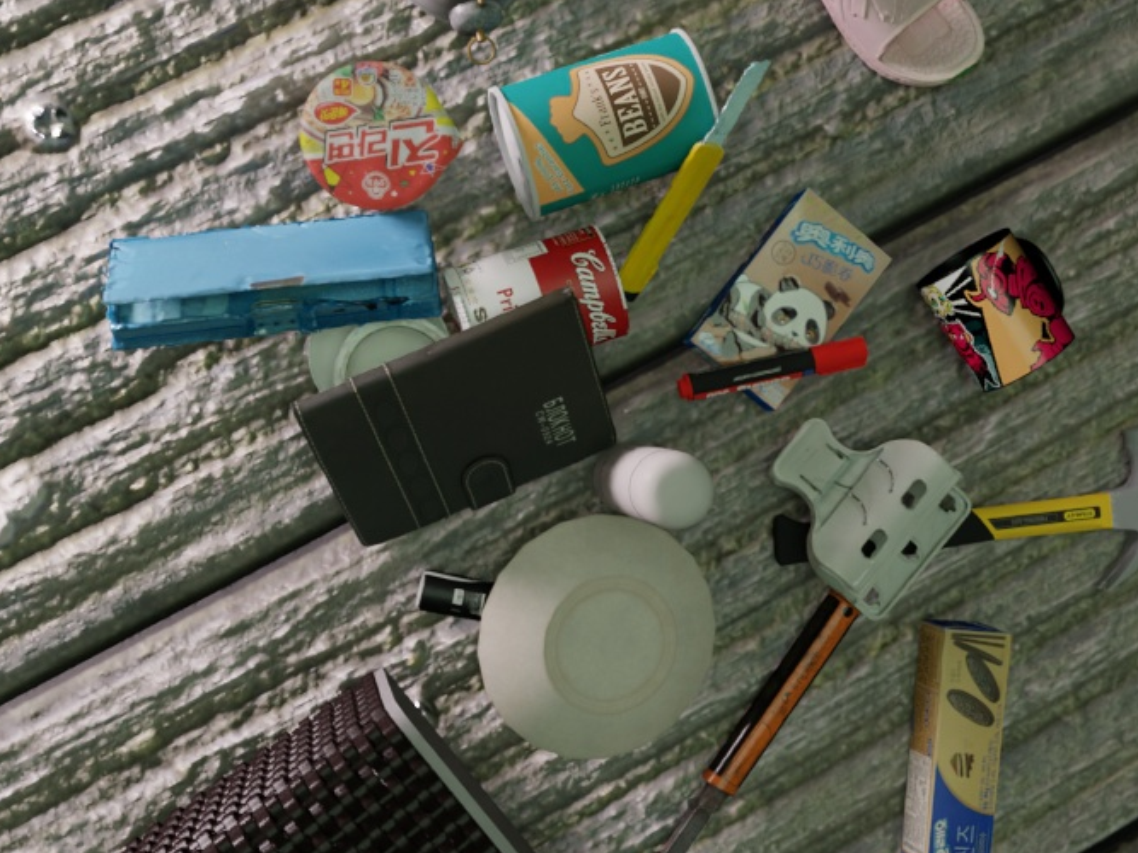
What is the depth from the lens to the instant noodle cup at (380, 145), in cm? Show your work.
Edge pixels: (298, 139), (463, 139)
Physical size across the line of sight ≈ 11.7 cm
Size in the image = 463 - 298 = 165 px
Focal length ≈ 1570 px
Depth = focal length · physical size / size in the image = 1570 · 11.7 / 165 = 111.3 cm
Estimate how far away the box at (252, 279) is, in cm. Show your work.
Edge pixels: (102, 296), (437, 264)
Physical size across the line of sight ≈ 23.8 cm
Size in the image = √((437 - 102)² + (296 - 264)²) = 337 px
Depth = focal length · physical size / size in the image = 1570 · 23.8 / 337 = 110.9 cm
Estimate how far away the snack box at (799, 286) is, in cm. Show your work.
Edge pixels: (867, 236), (746, 393)
Physical size across the line of sight ≈ 15.3 cm
Size in the image = √((867 - 746)² + (393 - 236)²) = 198 px
Depth = focal length · physical size / size in the image = 1570 · 15.3 / 198 = 121.3 cm
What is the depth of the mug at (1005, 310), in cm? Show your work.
Edge pixels: (964, 249), (1040, 367)
Physical size across the line of sight ≈ 11.0 cm
Size in the image = √((1040 - 964)² + (367 - 249)²) = 140 px
Depth = focal length · physical size / size in the image = 1570 · 11.0 / 140 = 123.4 cm
